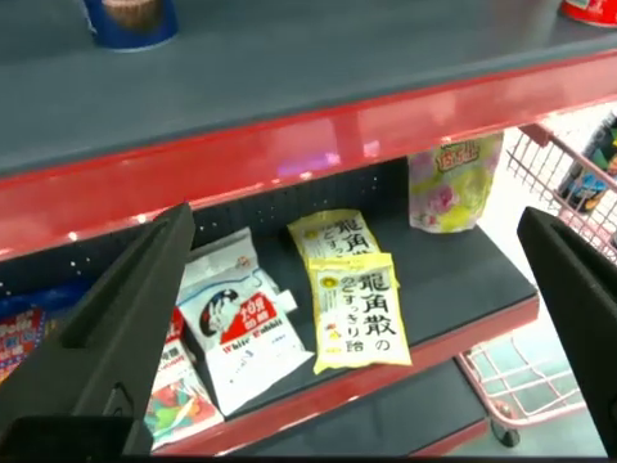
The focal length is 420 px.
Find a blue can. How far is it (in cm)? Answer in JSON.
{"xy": [131, 25], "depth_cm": 30.1}
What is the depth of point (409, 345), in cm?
60.0
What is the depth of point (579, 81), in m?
0.32
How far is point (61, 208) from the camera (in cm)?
22.5
